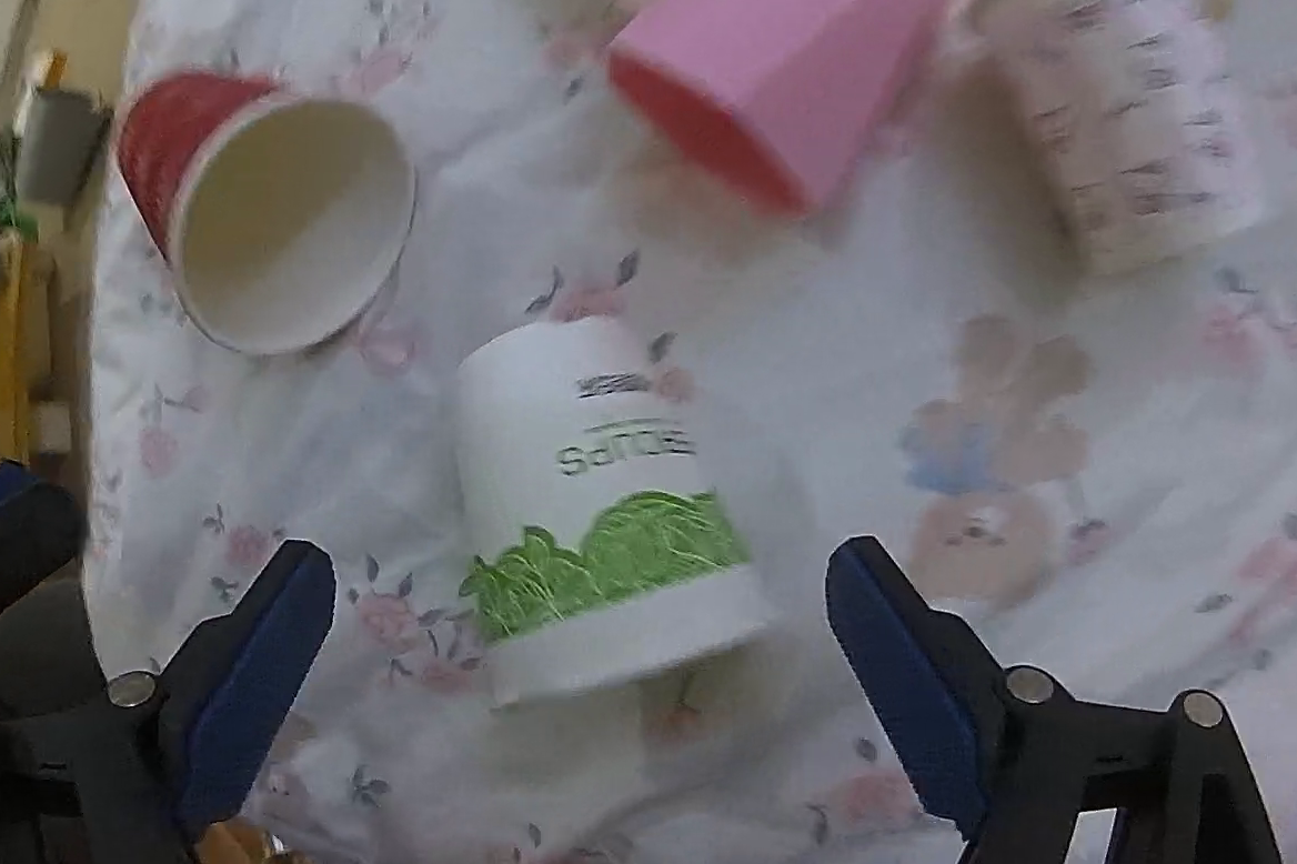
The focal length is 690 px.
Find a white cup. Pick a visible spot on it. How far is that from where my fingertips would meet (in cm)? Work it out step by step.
Where the fingertips would meet: at (585, 550), depth ≈ 12.9 cm
White cup: at (610, 566), depth ≈ 12.9 cm
Forward = object depth − fingertip depth = 12.9 − 12.9 = 0.0 cm
Right of the fingertips ≈ 0.5 cm
Down from the fingertips ≈ 0.3 cm
Total distance = √(forward² + right² + down²) = √(0.0² + 0.5² + 0.3²) = 0.6 cm
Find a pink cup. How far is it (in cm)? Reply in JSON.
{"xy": [783, 46], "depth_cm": 12.8}
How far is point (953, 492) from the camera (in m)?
0.154
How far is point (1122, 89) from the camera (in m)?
0.100
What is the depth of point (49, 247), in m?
1.305
